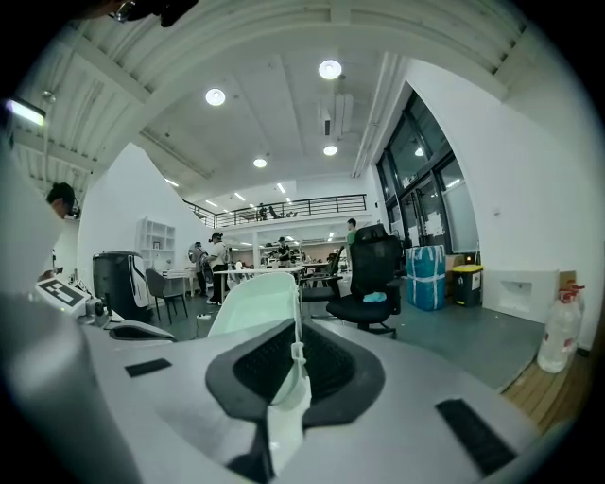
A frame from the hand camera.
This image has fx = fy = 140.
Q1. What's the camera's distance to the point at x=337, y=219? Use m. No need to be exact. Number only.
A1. 5.5

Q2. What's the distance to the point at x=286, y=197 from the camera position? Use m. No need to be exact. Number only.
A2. 6.7

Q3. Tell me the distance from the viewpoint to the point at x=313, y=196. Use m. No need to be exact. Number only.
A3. 6.1

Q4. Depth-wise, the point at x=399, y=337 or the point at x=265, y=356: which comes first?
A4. point at x=265, y=356

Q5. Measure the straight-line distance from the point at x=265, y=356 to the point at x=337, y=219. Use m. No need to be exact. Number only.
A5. 5.8

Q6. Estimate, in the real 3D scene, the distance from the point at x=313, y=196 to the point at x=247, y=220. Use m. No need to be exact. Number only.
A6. 3.3

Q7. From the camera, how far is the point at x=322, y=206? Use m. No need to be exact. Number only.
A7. 5.9

